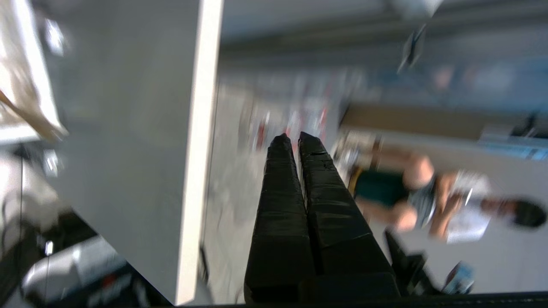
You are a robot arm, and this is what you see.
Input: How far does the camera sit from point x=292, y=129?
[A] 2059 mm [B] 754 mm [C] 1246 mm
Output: [C]
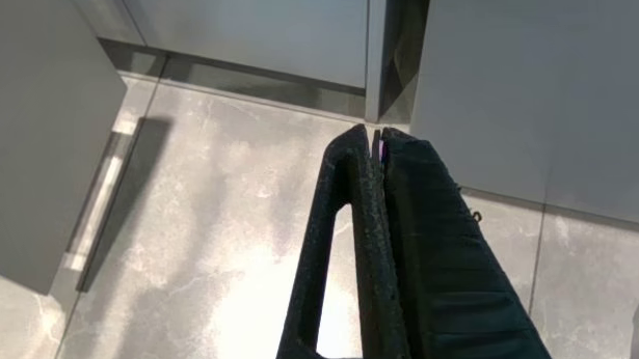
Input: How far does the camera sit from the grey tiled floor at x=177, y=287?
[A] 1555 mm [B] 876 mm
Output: [B]
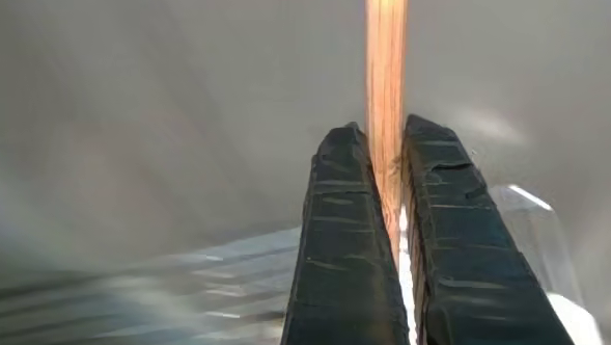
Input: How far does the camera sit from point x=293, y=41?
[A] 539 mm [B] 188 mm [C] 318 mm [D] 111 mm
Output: [C]
